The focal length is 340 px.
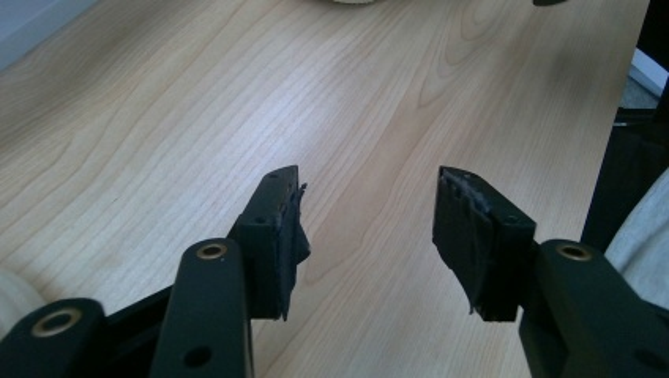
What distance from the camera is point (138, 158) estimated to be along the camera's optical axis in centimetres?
16.4

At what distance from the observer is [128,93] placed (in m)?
0.17

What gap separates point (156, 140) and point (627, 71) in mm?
354

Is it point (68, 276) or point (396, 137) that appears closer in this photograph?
point (68, 276)

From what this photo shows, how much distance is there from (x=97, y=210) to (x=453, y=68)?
0.22 m

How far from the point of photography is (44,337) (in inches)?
2.00

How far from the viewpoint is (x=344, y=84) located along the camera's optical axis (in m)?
0.21

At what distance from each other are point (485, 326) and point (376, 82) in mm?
152

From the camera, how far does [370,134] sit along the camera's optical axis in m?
0.20

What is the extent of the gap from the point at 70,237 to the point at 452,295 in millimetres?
181

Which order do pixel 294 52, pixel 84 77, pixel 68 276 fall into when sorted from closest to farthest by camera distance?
pixel 68 276, pixel 84 77, pixel 294 52

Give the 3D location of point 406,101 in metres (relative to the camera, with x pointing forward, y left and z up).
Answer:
(0.214, -0.045, 0.055)

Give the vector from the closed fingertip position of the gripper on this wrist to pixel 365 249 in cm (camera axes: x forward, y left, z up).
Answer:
(6.2, -0.6, -2.3)

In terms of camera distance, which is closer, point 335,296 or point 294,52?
point 335,296

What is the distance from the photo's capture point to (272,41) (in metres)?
0.21

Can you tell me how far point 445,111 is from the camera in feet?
0.72

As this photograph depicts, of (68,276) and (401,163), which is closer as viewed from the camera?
(68,276)

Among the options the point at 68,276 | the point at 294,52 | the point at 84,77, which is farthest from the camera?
the point at 294,52

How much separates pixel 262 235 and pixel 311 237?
9.8 centimetres

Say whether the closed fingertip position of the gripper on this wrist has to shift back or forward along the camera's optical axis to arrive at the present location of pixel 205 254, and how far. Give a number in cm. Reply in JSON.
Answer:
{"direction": "back", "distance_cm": 4.2}

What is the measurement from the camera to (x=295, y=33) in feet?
0.69

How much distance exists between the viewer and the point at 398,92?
0.21 meters

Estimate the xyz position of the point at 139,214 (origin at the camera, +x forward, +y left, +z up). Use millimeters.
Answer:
(156, 89, -12)

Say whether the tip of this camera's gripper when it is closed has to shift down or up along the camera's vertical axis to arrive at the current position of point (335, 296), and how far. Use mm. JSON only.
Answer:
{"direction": "down", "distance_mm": 44}

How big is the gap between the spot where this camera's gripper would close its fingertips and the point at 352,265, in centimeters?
6.5

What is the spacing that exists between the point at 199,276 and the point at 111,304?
0.11 metres

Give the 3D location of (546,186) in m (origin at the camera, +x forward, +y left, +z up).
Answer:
(0.218, -0.135, 0.002)
